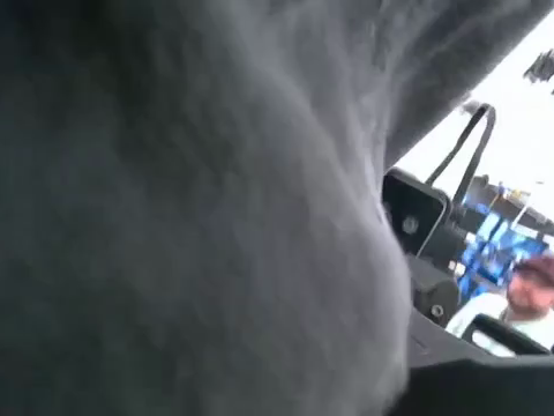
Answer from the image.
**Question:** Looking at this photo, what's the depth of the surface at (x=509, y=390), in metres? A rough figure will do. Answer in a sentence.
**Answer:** The depth of the surface at (x=509, y=390) is 0.03 m.

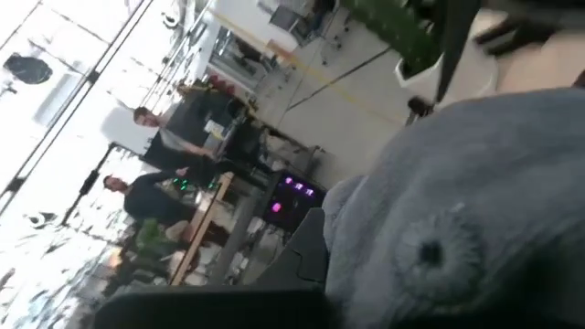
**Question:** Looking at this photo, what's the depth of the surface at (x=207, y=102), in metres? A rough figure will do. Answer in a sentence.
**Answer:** The depth of the surface at (x=207, y=102) is 2.63 m.

